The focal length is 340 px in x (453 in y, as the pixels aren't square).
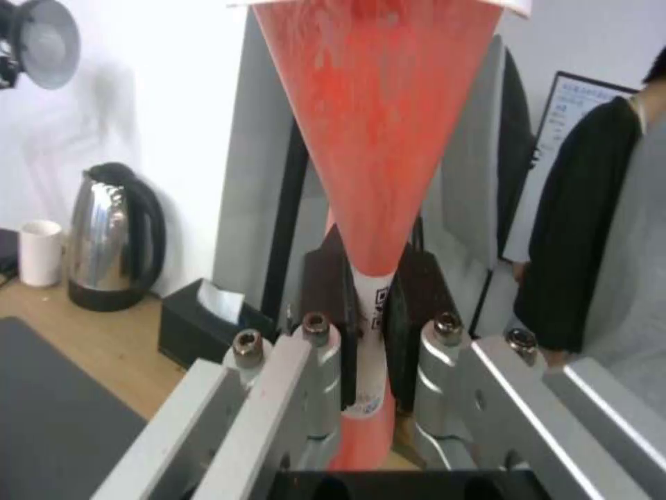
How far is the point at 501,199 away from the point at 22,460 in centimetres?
151.6

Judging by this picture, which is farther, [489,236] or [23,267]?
[489,236]

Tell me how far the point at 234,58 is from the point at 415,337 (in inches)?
26.66

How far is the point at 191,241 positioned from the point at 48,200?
52.4 cm

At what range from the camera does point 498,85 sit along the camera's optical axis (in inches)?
47.72

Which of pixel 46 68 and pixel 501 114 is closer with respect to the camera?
pixel 46 68

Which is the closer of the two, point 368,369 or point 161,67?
point 368,369

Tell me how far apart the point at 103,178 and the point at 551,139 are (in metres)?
2.303

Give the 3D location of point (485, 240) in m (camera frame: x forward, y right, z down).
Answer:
(1.450, 0.650, -0.021)

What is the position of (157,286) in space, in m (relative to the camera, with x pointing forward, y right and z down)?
(0.851, -0.448, 0.075)

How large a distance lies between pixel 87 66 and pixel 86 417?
2.086ft

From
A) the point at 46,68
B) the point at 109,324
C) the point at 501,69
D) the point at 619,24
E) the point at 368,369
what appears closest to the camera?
the point at 368,369

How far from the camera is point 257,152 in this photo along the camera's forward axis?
0.782 meters

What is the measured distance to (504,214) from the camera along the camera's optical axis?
1446 millimetres

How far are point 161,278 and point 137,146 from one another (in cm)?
24.6

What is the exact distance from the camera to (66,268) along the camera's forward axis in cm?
80.9

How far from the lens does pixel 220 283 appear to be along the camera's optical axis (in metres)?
0.811

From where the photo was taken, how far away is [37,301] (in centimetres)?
70.8

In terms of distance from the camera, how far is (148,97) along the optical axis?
0.761m

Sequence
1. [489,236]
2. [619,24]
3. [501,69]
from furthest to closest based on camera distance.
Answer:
[619,24], [489,236], [501,69]

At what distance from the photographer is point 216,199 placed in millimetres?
741

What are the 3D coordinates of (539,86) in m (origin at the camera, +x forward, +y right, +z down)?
(2.320, 1.418, -0.833)

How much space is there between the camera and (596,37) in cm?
216.5
